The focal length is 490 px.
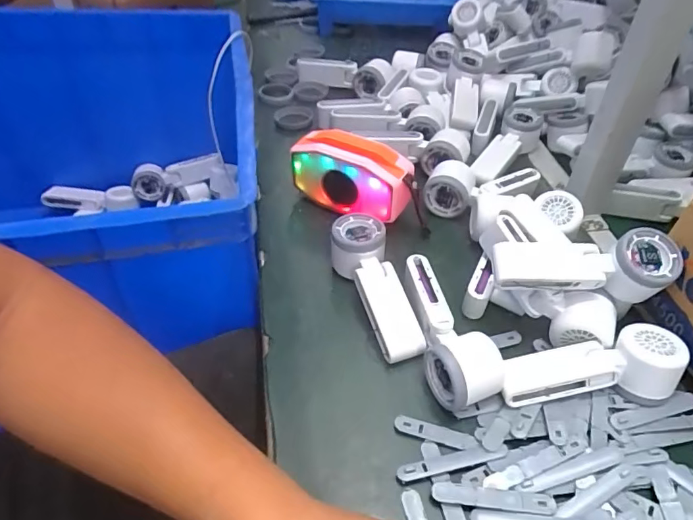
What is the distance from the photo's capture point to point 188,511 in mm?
302

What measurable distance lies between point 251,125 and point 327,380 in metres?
0.30

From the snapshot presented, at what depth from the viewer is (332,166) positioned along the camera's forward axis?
0.57m

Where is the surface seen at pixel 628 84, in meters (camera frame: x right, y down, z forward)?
(0.301, -0.187, 0.503)

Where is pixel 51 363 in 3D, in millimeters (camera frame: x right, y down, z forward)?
(-171, 60, 301)

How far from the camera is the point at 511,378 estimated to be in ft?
1.42

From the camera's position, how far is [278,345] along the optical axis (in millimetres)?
494

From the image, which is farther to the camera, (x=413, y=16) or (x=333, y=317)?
(x=413, y=16)

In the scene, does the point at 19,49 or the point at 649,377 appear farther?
the point at 19,49

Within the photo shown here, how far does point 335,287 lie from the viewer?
541 millimetres

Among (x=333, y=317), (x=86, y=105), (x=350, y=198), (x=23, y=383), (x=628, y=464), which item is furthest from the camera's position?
(x=86, y=105)

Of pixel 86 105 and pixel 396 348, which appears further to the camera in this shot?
pixel 86 105

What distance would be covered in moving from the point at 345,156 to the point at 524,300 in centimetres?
25.2

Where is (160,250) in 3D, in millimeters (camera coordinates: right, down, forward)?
(-178, -9, 490)

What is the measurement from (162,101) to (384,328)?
626 millimetres

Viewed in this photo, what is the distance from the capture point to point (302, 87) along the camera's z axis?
0.86 meters

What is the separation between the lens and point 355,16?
3.295 feet

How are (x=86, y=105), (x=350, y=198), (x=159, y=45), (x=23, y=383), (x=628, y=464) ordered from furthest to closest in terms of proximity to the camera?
1. (x=86, y=105)
2. (x=159, y=45)
3. (x=350, y=198)
4. (x=628, y=464)
5. (x=23, y=383)

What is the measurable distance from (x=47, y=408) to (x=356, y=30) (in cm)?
87.5

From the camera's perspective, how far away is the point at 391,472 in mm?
400

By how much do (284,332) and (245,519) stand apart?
8.93 inches

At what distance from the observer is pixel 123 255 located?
0.48 meters

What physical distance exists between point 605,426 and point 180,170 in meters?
0.82
